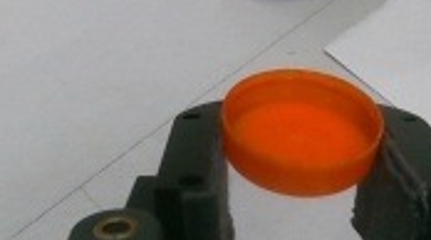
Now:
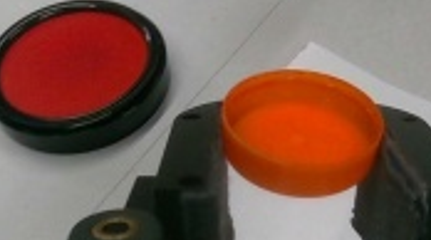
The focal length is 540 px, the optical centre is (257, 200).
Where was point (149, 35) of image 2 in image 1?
out of view
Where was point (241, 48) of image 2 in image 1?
out of view
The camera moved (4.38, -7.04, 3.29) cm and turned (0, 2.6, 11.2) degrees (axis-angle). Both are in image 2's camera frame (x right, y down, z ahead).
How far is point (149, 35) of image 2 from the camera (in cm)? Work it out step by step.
In image 1: out of view, so can't triangulate
Depth: about 20.5 cm
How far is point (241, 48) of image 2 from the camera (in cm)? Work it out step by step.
In image 1: out of view, so can't triangulate
Depth: about 21.9 cm
